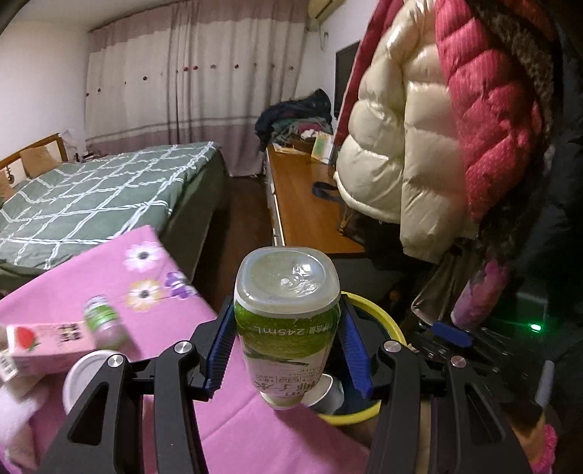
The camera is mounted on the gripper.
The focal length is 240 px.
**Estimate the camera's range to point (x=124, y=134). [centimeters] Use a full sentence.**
In camera coordinates, point (x=124, y=134) has a depth of 230.0 cm.

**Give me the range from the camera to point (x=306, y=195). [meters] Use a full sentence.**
From where the picture was taken, point (x=306, y=195) is about 1.077 m away.

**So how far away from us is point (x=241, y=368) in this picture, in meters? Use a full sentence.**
The z-distance from the camera to point (x=241, y=368) is 0.228 m.

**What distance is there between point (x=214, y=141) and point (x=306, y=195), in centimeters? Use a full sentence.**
In the real scene, point (x=214, y=141) and point (x=306, y=195) are separated by 208.4 cm, point to point.

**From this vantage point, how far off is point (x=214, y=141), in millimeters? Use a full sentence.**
The distance from the camera to point (x=214, y=141) is 2614 mm.

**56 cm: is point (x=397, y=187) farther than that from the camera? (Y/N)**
N

